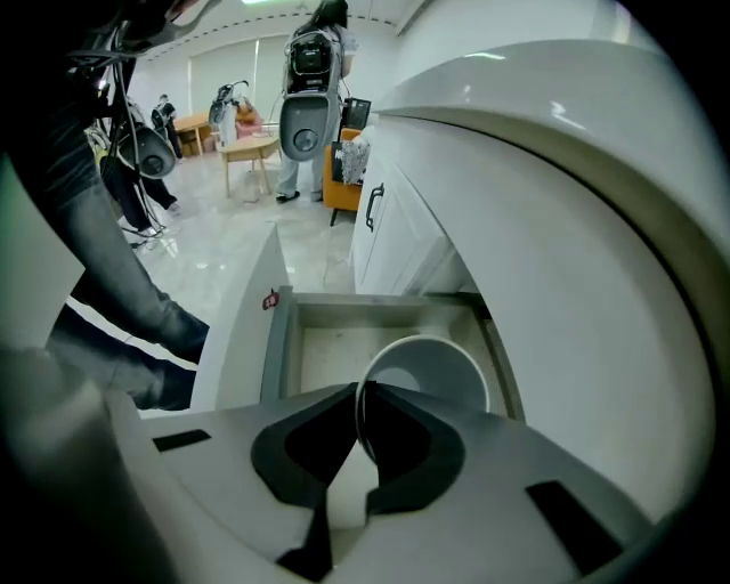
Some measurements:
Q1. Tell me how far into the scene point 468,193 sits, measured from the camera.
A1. Around 115 mm.

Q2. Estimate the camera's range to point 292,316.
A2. Estimated at 142 mm.

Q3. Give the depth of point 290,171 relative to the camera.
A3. Approximately 1075 mm.

